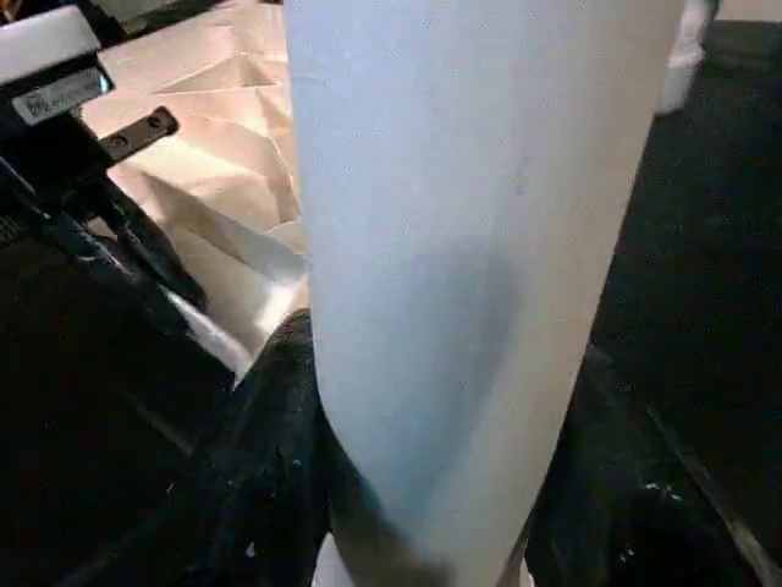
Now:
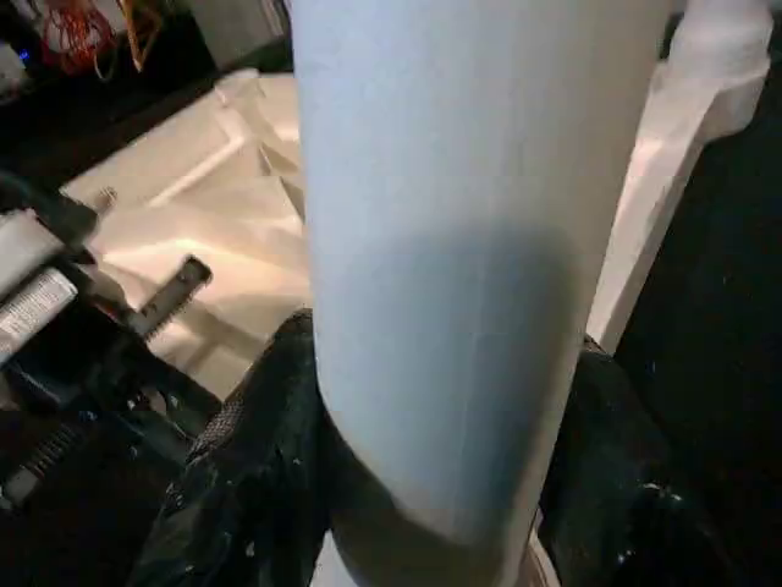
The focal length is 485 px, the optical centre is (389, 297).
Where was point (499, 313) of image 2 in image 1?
moved
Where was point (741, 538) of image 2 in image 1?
hidden
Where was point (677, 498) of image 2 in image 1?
on the gripper
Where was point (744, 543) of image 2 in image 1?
hidden
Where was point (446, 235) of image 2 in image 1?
moved
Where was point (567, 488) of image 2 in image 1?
on the gripper
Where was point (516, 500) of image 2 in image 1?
on the gripper
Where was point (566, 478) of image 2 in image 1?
on the gripper
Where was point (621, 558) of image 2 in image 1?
on the gripper
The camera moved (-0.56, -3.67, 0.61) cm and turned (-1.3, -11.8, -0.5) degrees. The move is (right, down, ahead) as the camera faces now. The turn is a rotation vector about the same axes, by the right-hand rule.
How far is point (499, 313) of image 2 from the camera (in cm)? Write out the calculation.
Same point in image 1: it moved, so can't triangulate
Depth: about 5.3 cm
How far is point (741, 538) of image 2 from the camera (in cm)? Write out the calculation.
Same point in image 1: hidden, so can't triangulate
Depth: about 17.0 cm
